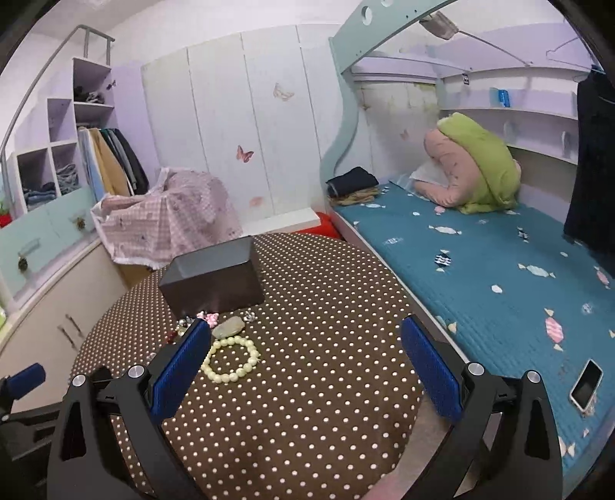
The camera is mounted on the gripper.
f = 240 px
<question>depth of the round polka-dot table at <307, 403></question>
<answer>18.2 cm.</answer>
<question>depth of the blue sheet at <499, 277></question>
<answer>61.0 cm.</answer>
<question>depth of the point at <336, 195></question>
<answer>147.3 cm.</answer>
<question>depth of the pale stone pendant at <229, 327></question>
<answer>28.2 cm.</answer>
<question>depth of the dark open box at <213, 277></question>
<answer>29.6 cm.</answer>
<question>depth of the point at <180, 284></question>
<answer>29.2 cm.</answer>
